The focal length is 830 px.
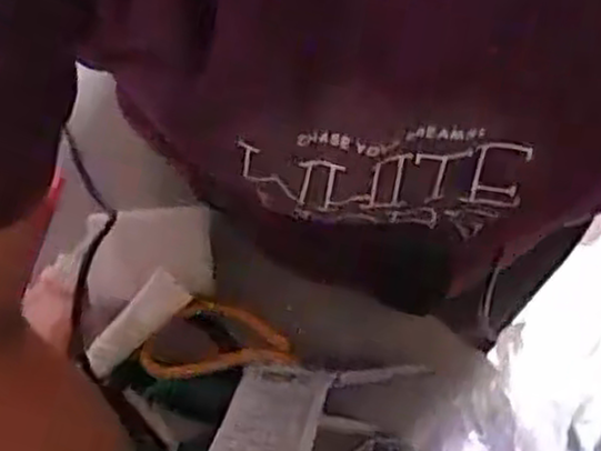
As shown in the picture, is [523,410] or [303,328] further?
[303,328]

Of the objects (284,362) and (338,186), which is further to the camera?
(284,362)

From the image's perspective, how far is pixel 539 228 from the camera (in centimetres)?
36.1

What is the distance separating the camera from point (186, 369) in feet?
1.776

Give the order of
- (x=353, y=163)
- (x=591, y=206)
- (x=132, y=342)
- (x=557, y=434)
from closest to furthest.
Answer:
(x=353, y=163)
(x=591, y=206)
(x=557, y=434)
(x=132, y=342)

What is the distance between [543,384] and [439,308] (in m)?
0.088

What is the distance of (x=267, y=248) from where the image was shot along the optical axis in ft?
1.823

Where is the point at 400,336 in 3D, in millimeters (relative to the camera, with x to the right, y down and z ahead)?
(66, 73, 549)

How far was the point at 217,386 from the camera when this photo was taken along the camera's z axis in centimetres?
53.9

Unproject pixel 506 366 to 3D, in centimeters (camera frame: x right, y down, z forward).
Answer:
(12.4, 8.5, 50.0)

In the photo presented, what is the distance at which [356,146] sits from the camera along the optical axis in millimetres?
298

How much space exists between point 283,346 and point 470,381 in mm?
123

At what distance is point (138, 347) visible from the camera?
1.756 feet

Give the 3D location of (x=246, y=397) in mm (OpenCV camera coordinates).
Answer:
(-34, 107, 515)

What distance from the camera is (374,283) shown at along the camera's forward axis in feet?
1.834

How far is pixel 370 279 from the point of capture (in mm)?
559

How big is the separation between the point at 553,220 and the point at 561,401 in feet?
0.551

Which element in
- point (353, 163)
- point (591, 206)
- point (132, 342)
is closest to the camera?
point (353, 163)

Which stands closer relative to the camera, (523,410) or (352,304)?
(523,410)

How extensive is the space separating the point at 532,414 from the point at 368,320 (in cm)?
12.7

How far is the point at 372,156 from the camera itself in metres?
0.300

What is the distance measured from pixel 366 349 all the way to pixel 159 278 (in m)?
0.145
